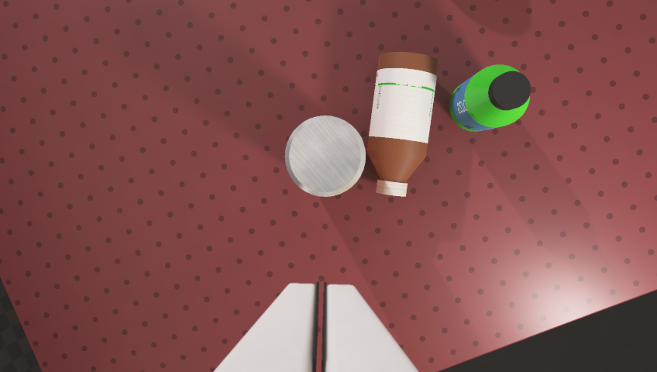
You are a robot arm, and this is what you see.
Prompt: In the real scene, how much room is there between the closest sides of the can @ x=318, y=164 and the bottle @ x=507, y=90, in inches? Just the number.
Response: 4

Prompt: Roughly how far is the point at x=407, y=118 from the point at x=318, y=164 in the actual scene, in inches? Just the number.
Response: 4

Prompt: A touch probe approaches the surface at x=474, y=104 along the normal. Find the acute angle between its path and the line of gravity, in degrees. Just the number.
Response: 58

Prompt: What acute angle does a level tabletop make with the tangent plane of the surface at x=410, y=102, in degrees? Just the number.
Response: 8

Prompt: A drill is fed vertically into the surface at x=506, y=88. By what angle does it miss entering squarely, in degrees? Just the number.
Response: 0

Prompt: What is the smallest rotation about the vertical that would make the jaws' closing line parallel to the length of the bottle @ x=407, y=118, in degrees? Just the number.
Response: 85

